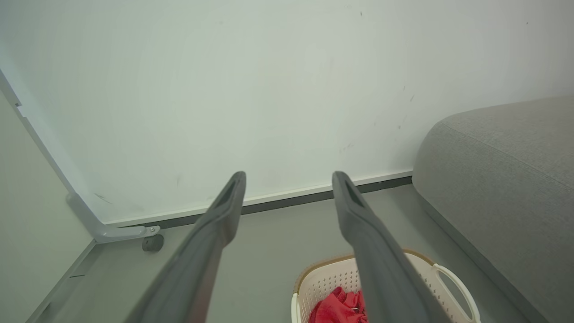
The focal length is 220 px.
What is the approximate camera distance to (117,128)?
59.7 centimetres

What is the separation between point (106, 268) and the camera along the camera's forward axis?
0.662 metres

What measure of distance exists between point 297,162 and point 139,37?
0.544 meters

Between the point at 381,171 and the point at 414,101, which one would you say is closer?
the point at 414,101

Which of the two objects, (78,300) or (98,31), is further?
(78,300)

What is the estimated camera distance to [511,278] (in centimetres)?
40.6

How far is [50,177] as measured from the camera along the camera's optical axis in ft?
1.764

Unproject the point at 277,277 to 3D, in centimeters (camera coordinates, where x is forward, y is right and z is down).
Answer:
(59.8, -3.2, 29.2)

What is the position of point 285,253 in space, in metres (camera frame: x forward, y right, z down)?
(0.660, -0.012, 0.248)

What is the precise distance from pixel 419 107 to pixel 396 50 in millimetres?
206

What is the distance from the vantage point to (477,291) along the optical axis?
0.500 metres

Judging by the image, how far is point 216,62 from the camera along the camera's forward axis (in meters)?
0.556

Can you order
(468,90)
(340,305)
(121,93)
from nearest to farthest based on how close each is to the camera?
(340,305)
(121,93)
(468,90)

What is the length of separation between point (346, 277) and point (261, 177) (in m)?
0.409

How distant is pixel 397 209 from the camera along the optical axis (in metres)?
0.755

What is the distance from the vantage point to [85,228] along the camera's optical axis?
62.6 cm

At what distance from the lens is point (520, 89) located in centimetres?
71.1

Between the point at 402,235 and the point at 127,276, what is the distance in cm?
85.4

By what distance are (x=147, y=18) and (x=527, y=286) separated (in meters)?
0.986

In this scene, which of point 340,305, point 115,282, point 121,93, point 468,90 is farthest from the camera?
point 468,90

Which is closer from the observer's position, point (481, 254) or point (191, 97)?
point (481, 254)

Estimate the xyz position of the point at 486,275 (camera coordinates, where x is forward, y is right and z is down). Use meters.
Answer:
(0.524, 0.500, 0.261)

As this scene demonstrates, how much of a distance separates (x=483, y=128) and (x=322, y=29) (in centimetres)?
45.9
